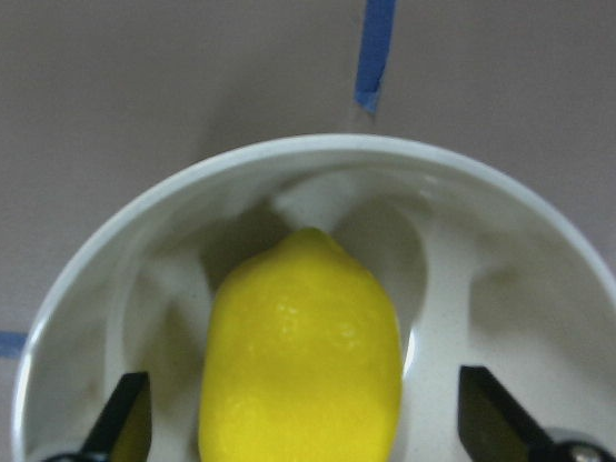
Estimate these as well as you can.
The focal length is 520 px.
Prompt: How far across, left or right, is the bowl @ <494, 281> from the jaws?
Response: Right 2.8 inches

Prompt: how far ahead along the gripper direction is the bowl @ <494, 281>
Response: About 1.1 inches

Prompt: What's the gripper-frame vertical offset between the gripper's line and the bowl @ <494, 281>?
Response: Up 1.0 inches

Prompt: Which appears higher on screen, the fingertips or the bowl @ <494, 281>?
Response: The bowl @ <494, 281>

